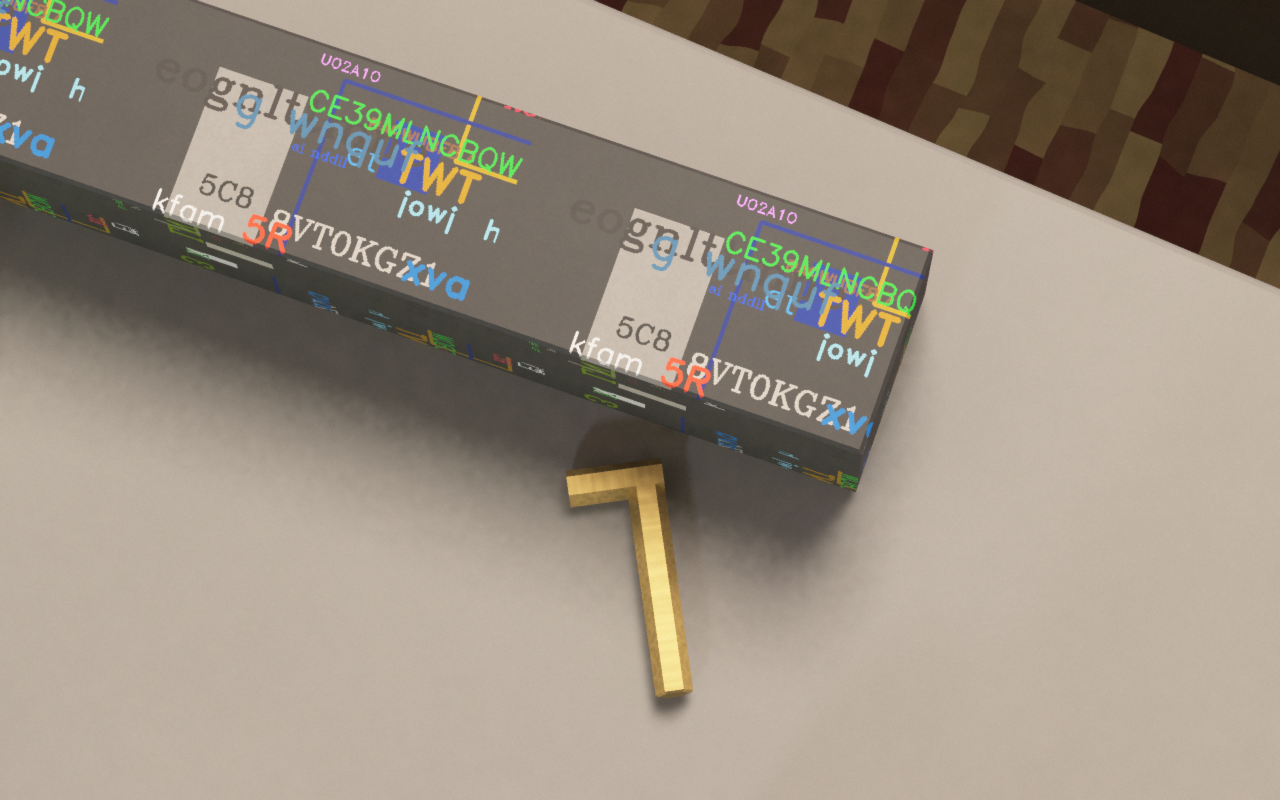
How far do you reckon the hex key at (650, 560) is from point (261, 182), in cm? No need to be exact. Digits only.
11

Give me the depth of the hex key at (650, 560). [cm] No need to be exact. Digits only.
102

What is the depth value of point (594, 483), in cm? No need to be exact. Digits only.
102

